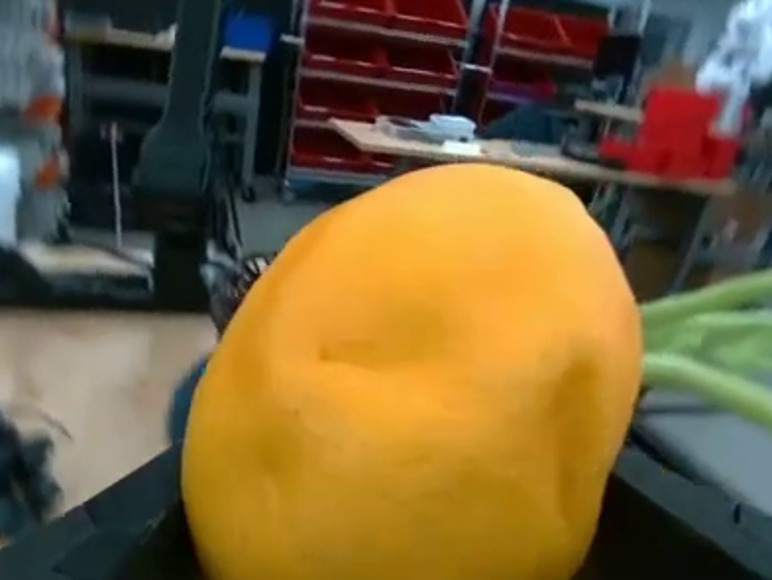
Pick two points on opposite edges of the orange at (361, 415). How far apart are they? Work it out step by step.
Physical size ≈ 5.2 cm
Opposite edges: (208, 367), (603, 492)
Size in the image = √((603 − 208)² + (492 − 367)²) = 414 px
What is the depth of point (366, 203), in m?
0.084
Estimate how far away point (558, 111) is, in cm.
334.9
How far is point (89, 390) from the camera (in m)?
0.503
